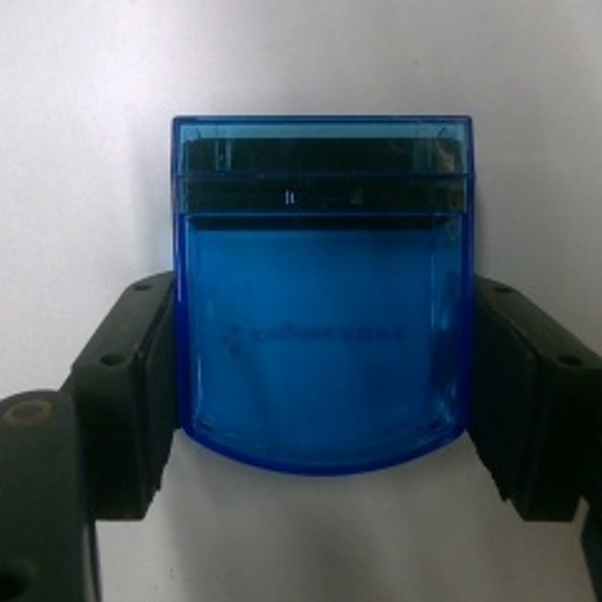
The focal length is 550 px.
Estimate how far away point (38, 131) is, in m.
0.11
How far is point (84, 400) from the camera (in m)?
0.07
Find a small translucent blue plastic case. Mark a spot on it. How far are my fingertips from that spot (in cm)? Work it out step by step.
Where the fingertips would meet: pixel (315, 332), depth ≈ 11.2 cm
Small translucent blue plastic case: pixel (322, 204), depth ≈ 8.2 cm
Forward = object depth - fingertip depth = 8.2 - 11.2 = -3.0 cm
Right of the fingertips ≈ -0.1 cm
Down from the fingertips ≈ -2.1 cm
Total distance = √(forward² + right² + down²) = √((-3.0)² + (-0.1)² + (-2.1)²) = 3.7 cm
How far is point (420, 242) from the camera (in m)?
0.08
